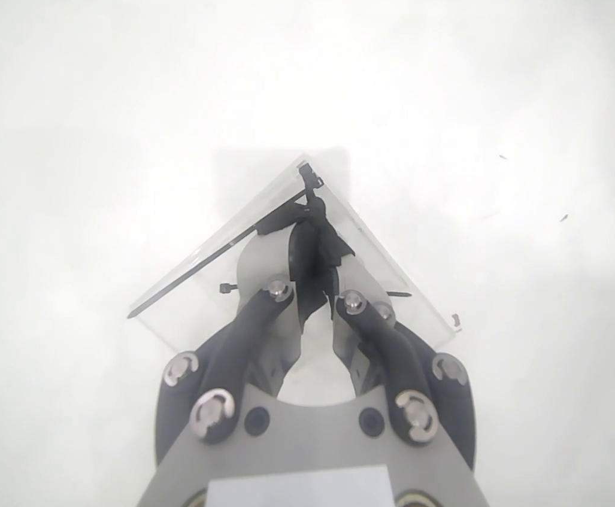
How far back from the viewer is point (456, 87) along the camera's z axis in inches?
4.62

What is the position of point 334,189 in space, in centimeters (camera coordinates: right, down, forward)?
(1.4, -3.4, 13.4)

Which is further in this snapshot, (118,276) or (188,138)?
(118,276)

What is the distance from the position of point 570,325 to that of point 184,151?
0.760ft

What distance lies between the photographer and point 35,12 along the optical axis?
0.390 ft

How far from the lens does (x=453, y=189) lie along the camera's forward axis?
0.13 metres

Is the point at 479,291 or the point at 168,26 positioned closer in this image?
the point at 168,26

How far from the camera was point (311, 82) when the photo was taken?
12.0 cm

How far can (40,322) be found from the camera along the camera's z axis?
0.17m

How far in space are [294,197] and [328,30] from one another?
0.08 metres

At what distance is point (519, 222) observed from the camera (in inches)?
5.28

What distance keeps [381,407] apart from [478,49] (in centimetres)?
15.1

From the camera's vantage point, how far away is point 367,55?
11.5 cm

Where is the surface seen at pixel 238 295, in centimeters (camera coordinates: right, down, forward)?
(-3.8, 2.2, 15.4)

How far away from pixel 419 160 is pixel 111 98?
15.4 centimetres

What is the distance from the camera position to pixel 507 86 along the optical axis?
0.12m

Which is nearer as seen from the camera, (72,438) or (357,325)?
(357,325)
